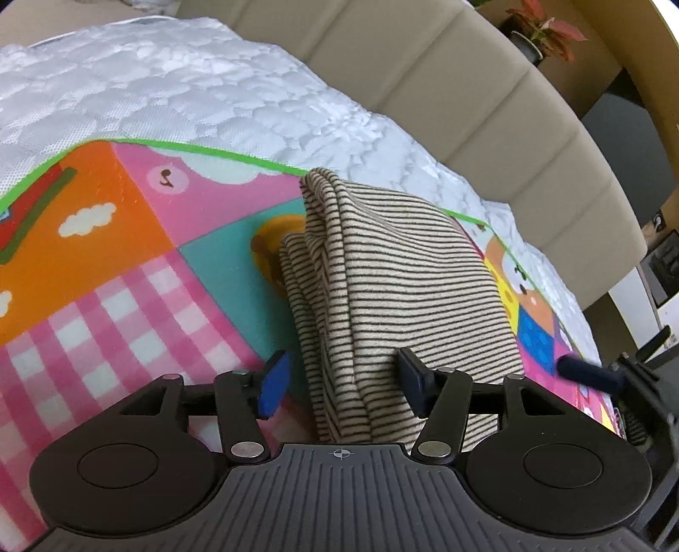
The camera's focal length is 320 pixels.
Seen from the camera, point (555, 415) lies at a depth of 0.064 m.
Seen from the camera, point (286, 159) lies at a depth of 0.301 m.
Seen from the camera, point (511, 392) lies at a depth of 0.081 m.
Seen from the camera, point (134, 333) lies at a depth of 0.127 m.
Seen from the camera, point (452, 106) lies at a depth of 0.550 m.
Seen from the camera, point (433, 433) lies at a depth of 0.065 m.
